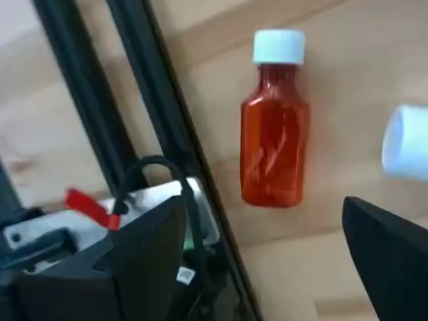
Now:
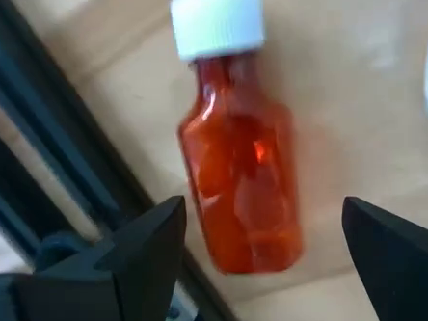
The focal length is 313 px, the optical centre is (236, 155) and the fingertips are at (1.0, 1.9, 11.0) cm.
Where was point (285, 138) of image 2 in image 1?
[306, 125]
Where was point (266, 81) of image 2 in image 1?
[300, 87]
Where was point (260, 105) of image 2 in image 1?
[296, 100]
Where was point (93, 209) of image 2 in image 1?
[169, 152]
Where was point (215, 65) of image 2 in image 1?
[272, 71]
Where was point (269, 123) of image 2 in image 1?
[299, 113]
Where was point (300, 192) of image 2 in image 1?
[307, 161]
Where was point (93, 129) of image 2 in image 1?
[180, 100]
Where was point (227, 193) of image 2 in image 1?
[263, 151]
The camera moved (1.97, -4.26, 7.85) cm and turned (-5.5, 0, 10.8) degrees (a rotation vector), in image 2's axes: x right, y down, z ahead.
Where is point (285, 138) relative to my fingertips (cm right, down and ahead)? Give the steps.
Same point in image 1: (306, 125)
Lens distortion: small
Corrected for the turn = (306, 125) rotated by (5.5, 0, -10.8) degrees = (297, 82)
Disparity in y = 82 − 138 = -56 px
Pixels from centre = 82 − 155 = -73 px
Depth = (focal length × move down − pixels from centre × move ahead) ÷ disparity = (313 × (-4.26) − (-73) × 7.85) ÷ (-56) = (-1333.38 − (-573.05)) ÷ (-56) = -760.33 ÷ (-56) = 13.6 cm
Right of the camera = (x − centre x) × depth ÷ focal length = (285 − 236) × 13.6 ÷ 313 = 2.1 cm
Down from the camera = (y − centre y) × depth ÷ focal length = (138 − 155) × 13.6 ÷ 313 = -0.7 cm
From the fingertips = (right, down, depth) − fingertips = (2.1, -0.7, 13.6) − (1.0, 1.9, 11.0) = (1.1, -2.6, 2.6) cm
Would the fingertips close on that exact spot? no
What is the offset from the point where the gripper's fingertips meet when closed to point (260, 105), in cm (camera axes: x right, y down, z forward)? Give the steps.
Same point in image 1: (296, 100)
Lens distortion: small
Corrected for the turn = (296, 100) rotated by (5.5, 0, -10.8) degrees = (283, 58)
Disparity in y = 58 − 105 = -47 px
Pixels from centre = 58 − 155 = -97 px
Depth = (focal length × move down − pixels from centre × move ahead) ÷ disparity = (313 × (-4.26) − (-97) × 7.85) ÷ (-47) = (-1333.38 − (-761.45)) ÷ (-47) = -571.93 ÷ (-47) = 12.2 cm
Right of the camera = (x − centre x) × depth ÷ focal length = (260 − 236) × 12.2 ÷ 313 = 0.9 cm
Down from the camera = (y − centre y) × depth ÷ focal length = (105 − 155) × 12.2 ÷ 313 = -1.9 cm
From the fingertips = (right, down, depth) − fingertips = (0.9, -1.9, 12.2) − (1.0, 1.9, 11.0) = (-0.1, -3.8, 1.2) cm
Would the fingertips close on that exact spot? no
